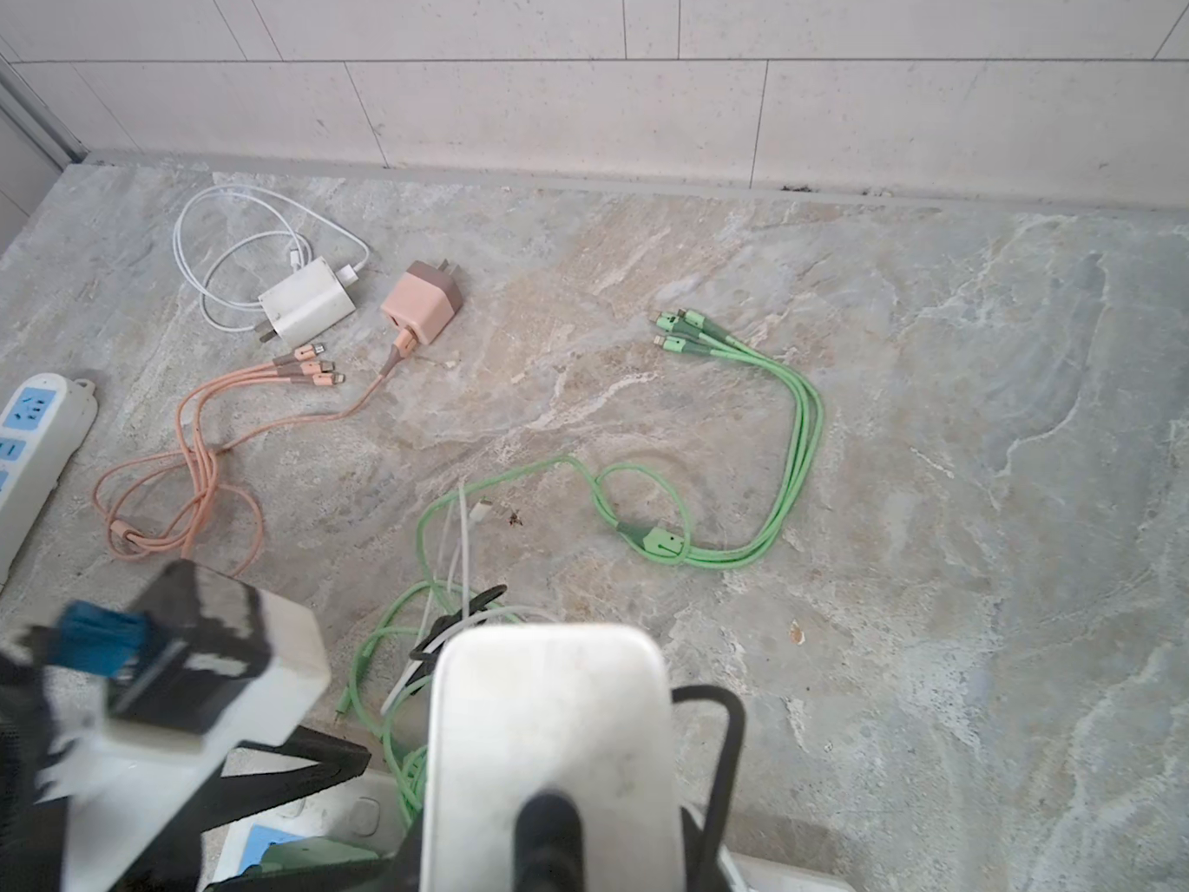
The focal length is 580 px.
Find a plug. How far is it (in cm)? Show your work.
Pixel: (423, 300)
Endpoints: (389, 318), (458, 288)
Size in the image = √((458 - 389)² + (318 - 288)²) = 75 px
Real size ≈ 5.4 cm
Depth = focal length · real size / size in the image = 580 · 5.4 / 75 = 41.8 cm
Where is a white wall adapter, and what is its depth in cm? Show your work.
Pixel: (307, 304)
Endpoints: (288, 276), (323, 330)
Size in the image = √((323 - 288)² + (330 - 276)²) = 64 px
Real size ≈ 4.9 cm
Depth = focal length · real size / size in the image = 580 · 4.9 / 64 = 44.4 cm
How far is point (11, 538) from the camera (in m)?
0.42
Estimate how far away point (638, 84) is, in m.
0.43
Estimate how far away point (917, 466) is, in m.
0.34
